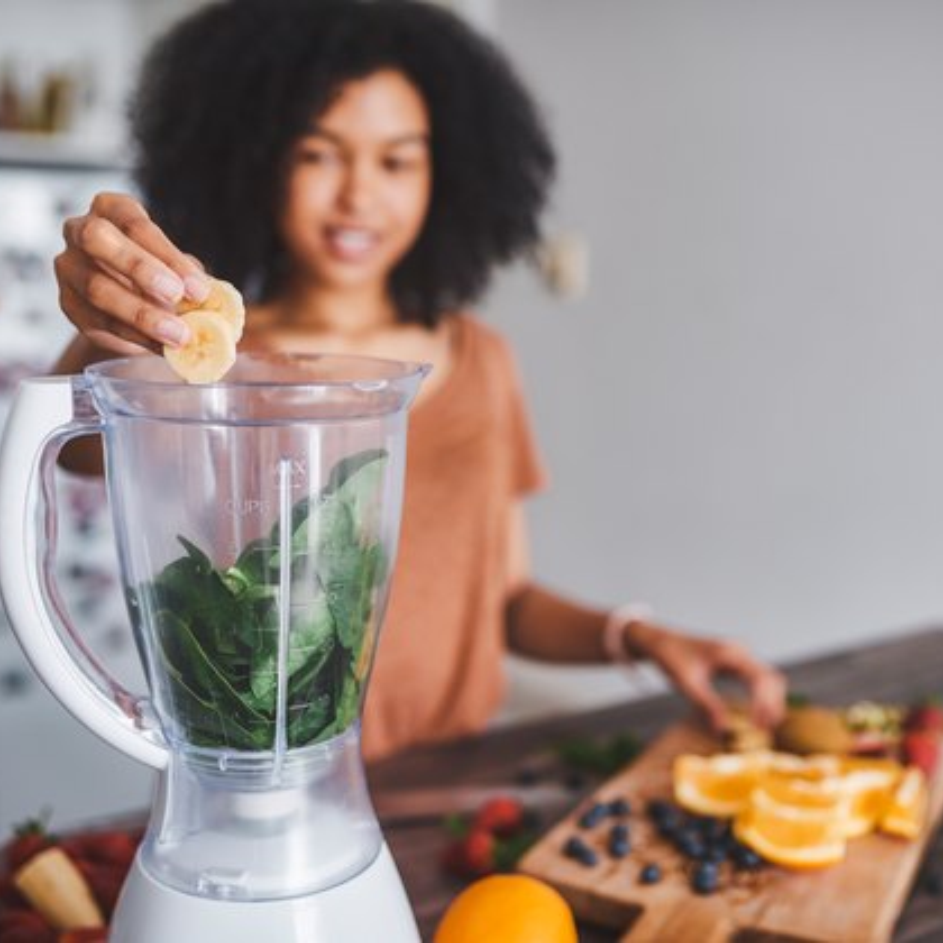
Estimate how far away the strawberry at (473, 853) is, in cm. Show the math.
Edges: (443, 856), (495, 856)
Actual size ≈ 4.1 cm
Size in pixels = 495 - 443 = 52 px
Focal length ≈ 1200 px
Distance from the camera = focal length * actual size / size in pixels = 1200 * 4.1 / 52 = 94.6 cm
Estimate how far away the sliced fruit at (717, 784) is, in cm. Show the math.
Edges: (672, 772), (770, 768)
Actual size ≈ 8.4 cm
Size in pixels = sqrt((770 - 672)^2 + (772 - 768)^2) = 98 px
Distance from the camera = focal length * actual size / size in pixels = 1200 * 8.4 / 98 = 102.9 cm
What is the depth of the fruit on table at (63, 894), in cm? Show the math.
Edges: (38, 852), (99, 929)
Actual size ≈ 6.8 cm
Size in pixels = sqrt((99 - 38)^2 + (929 - 852)^2) = 98 px
Distance from the camera = focal length * actual size / size in pixels = 1200 * 6.8 / 98 = 83.3 cm
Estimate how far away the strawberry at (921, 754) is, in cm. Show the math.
Edges: (929, 732), (929, 776)
Actual size ≈ 4.1 cm
Size in pixels = 776 - 732 = 44 px
Distance from the camera = focal length * actual size / size in pixels = 1200 * 4.1 / 44 = 111.8 cm
